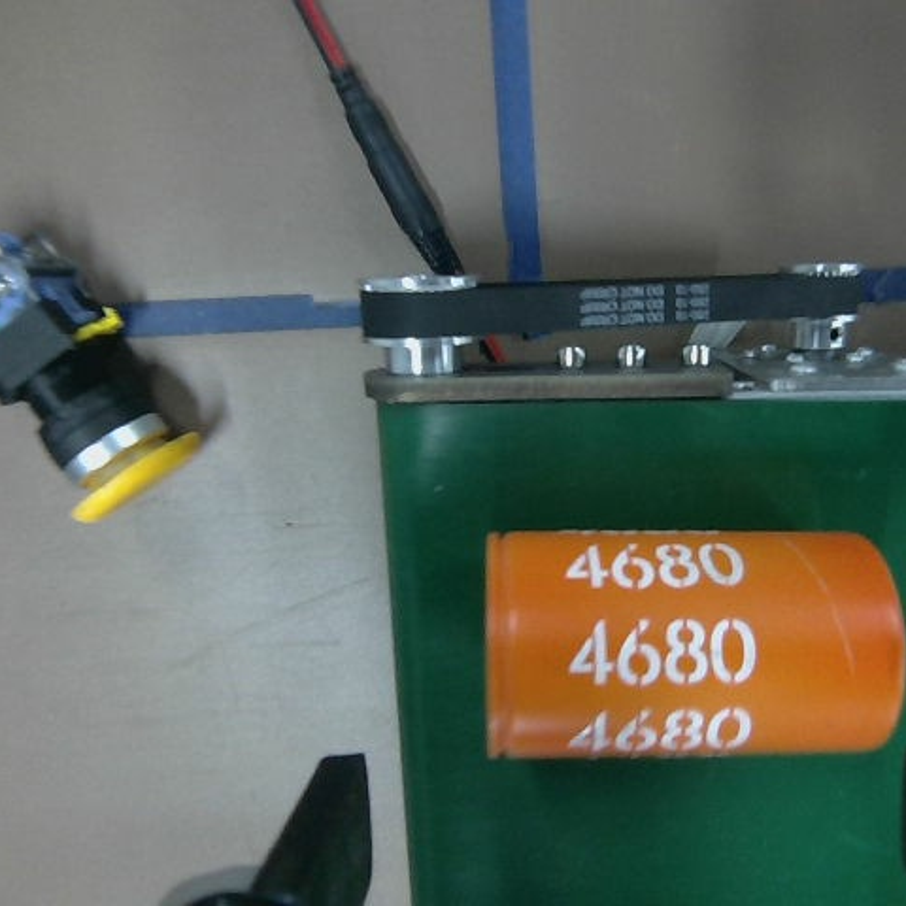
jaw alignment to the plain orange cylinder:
right: 0.3 cm, then up: 2.3 cm
